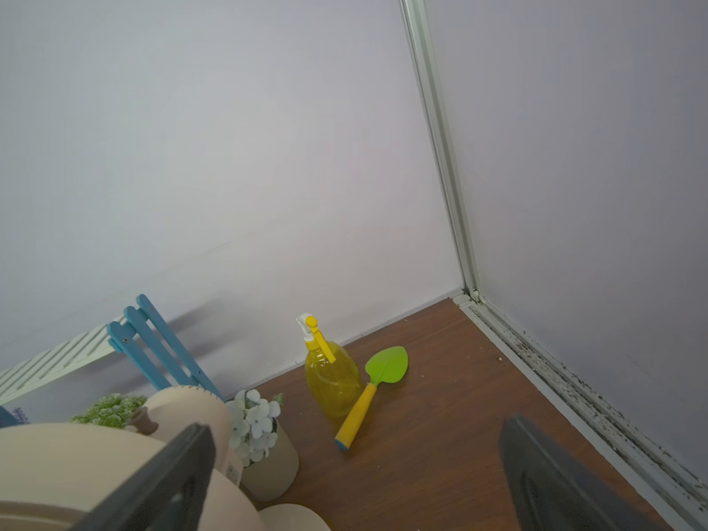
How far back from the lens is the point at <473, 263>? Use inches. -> 25.1 in
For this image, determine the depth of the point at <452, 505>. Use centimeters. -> 34.9 cm
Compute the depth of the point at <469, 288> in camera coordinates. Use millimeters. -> 662 mm
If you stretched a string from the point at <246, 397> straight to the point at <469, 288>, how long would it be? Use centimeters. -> 49.4 cm
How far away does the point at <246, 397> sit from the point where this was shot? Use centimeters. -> 38.1 cm
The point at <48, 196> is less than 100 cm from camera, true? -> yep
